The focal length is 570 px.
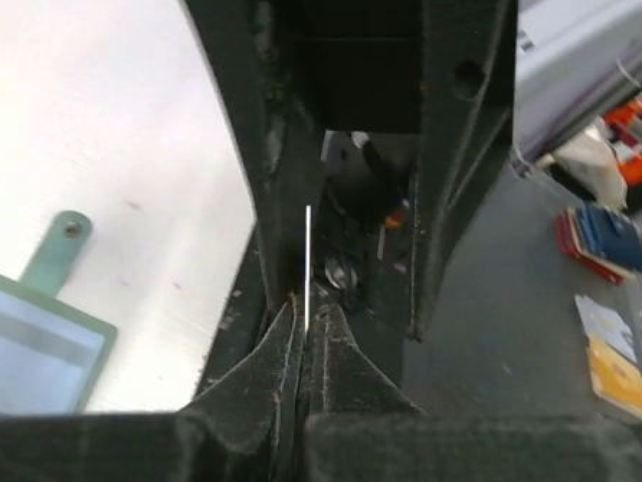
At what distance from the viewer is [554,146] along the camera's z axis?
77.8 centimetres

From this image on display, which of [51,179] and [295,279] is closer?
[295,279]

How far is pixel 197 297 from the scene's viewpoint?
1.288ft

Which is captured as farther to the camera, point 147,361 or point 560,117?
point 560,117

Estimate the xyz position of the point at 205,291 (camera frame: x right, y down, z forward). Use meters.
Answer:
(-0.081, 0.035, 0.398)

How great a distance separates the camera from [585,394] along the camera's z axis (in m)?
0.587

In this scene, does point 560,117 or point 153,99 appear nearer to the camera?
point 153,99

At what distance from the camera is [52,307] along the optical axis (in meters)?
0.327

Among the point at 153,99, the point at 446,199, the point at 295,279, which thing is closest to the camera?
the point at 446,199

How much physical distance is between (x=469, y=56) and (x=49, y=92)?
1.206 ft

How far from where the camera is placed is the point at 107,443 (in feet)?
0.108

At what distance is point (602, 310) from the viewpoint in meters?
0.697

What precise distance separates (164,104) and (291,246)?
0.331 m

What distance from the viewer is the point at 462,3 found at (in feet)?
0.420

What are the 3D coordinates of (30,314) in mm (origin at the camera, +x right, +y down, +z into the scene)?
(-160, 40, 314)

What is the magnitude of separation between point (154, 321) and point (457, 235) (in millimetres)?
237

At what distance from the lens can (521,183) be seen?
0.771m

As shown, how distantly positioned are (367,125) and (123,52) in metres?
0.346

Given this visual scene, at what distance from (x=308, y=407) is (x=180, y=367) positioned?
295mm

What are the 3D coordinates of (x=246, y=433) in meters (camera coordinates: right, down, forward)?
(-0.009, 0.023, 0.068)

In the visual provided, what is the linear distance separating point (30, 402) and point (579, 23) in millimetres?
414

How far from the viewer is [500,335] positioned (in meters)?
0.558

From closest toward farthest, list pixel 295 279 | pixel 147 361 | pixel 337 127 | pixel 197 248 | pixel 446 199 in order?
pixel 446 199 < pixel 295 279 < pixel 337 127 < pixel 147 361 < pixel 197 248
